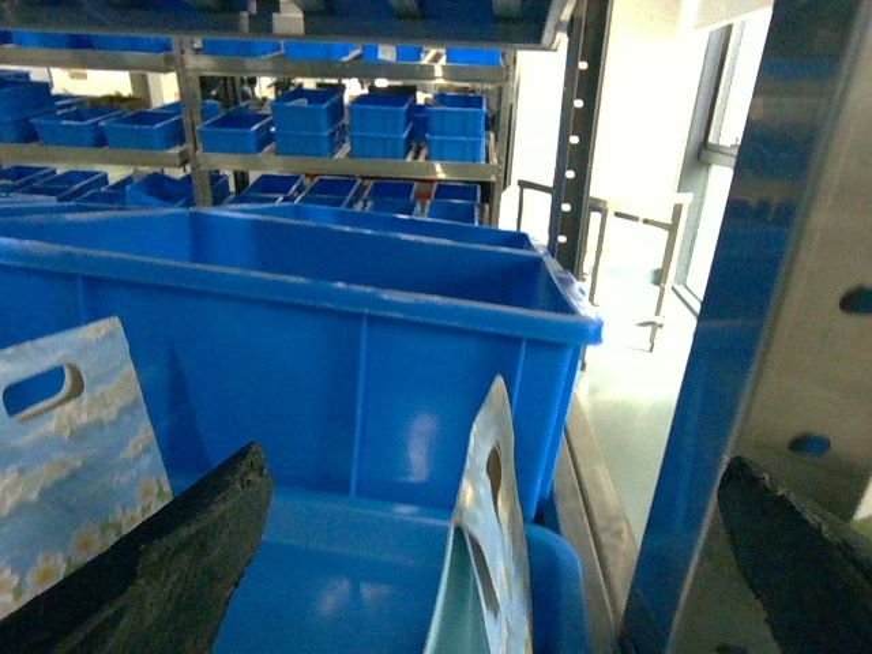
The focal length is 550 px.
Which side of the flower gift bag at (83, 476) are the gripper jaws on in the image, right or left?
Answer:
right
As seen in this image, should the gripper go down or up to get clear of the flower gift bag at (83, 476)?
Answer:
up
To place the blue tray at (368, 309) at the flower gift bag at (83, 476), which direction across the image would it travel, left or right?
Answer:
left
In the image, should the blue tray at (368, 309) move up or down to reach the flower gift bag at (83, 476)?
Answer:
down
